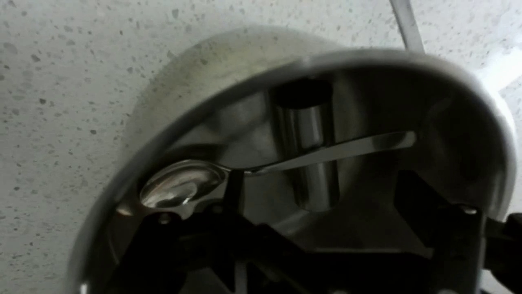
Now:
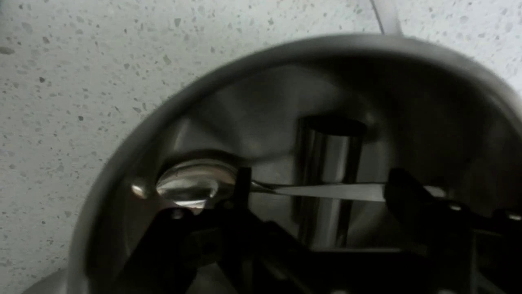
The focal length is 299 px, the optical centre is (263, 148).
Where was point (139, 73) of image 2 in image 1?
[145, 75]
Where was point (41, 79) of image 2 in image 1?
[42, 100]
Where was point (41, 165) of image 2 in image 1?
[64, 185]
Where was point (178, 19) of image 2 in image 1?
[176, 10]
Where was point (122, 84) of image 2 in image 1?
[129, 90]
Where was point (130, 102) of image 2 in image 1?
[141, 106]
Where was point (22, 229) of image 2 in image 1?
[60, 245]
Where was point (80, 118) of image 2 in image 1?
[93, 132]
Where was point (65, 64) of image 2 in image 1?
[63, 80]
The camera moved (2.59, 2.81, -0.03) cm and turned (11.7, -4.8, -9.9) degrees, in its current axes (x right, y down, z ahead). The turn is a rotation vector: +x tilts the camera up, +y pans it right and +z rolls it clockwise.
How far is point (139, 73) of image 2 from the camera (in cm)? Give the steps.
Match in image 1: (145, 75)
Lens distortion: small
With the camera's turn undone = (145, 75) rotated by (-11.7, 4.8, 9.9) degrees = (185, 122)
Shift in y = 122 - 73 = 49 px
Pixels from centre = 122 - 148 = -26 px
Depth = (focal length * move down - pixels from centre * move ahead) / shift = (299 * 2.81 - (-26) * (-0.03)) / 49 = (840.19 - 0.78) / 49 = 839.41 / 49 = 17.1 cm
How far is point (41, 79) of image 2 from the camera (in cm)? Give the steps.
Match in image 1: (42, 100)
Lens distortion: small
With the camera's turn undone = (42, 100) rotated by (-11.7, 4.8, 9.9) degrees = (88, 130)
Shift in y = 130 - 79 = 51 px
Pixels from centre = 130 - 148 = -18 px
Depth = (focal length * move down - pixels from centre * move ahead) / shift = (299 * 2.81 - (-18) * (-0.03)) / 51 = (840.19 - 0.54) / 51 = 839.65 / 51 = 16.5 cm
